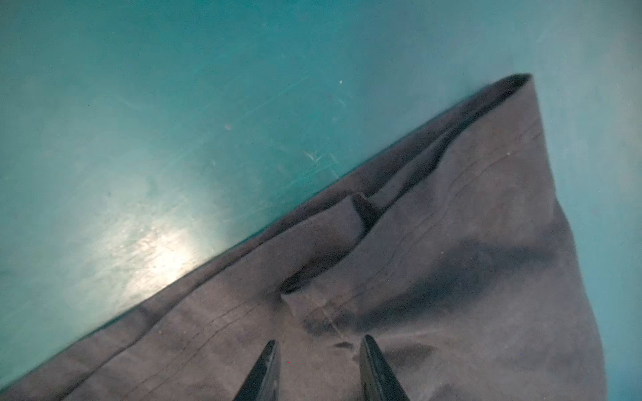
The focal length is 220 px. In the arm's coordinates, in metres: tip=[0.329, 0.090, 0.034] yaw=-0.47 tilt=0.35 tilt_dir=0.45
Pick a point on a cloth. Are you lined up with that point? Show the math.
Cloth: pixel (426, 255)
Spot straight below the gripper: (307, 311)
Error right in the picture: about 0.063 m
Error up in the picture: about 0.023 m
Picture right, in the arm's axes = (cos(yaw), sin(yaw)) = (cos(-0.47), sin(-0.47)) = (0.892, -0.453)
Picture up, in the arm's axes = (-sin(yaw), cos(yaw)) = (0.453, 0.892)
Move = error right * picture right + error up * picture up = 0.063 * (0.892, -0.453) + 0.023 * (0.453, 0.892) = (0.067, -0.008) m
Goal = tip + move = (0.329, 0.090) + (0.067, -0.008) = (0.396, 0.082) m
Length of the move = sqrt(0.067^2 + (-0.008)^2) = 0.067 m
Lined up (within 0.02 m)? 0.067 >= 0.02, so no
